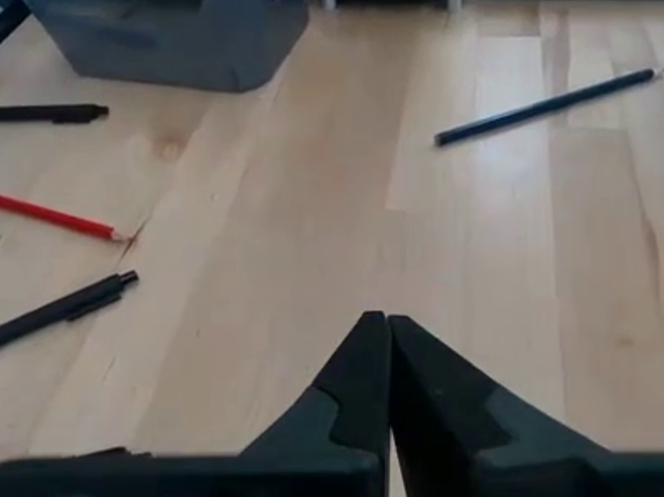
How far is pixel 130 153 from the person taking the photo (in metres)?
0.374

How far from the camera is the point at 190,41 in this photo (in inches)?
15.08

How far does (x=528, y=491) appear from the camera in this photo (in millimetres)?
45

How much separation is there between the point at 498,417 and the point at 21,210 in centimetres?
35.9

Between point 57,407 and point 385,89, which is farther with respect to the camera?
point 385,89

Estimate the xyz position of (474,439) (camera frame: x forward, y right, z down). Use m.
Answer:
(0.060, 0.016, 0.021)

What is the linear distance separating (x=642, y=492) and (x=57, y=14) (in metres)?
0.470

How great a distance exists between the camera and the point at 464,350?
0.256 m

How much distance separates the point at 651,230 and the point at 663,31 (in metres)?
0.202

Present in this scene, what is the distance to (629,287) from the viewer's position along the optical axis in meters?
0.266

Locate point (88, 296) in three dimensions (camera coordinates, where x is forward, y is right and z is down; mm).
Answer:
(293, -130, 26)

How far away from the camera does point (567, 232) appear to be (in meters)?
0.292

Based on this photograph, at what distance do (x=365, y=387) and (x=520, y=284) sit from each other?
221 millimetres

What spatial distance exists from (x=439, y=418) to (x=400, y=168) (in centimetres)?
27.8

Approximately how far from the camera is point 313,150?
0.356 meters

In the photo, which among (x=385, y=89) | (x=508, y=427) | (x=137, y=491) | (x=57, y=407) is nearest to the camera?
(x=137, y=491)

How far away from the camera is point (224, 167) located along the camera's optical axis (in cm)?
35.5

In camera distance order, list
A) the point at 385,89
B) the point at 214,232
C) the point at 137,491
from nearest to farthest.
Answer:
the point at 137,491 → the point at 214,232 → the point at 385,89

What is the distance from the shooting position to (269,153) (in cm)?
35.8

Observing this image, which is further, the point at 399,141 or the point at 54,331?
the point at 399,141

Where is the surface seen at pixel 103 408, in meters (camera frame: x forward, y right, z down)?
(0.258, -0.108, 0.076)

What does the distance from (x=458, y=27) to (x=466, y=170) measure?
0.160 m

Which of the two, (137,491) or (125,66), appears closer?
(137,491)
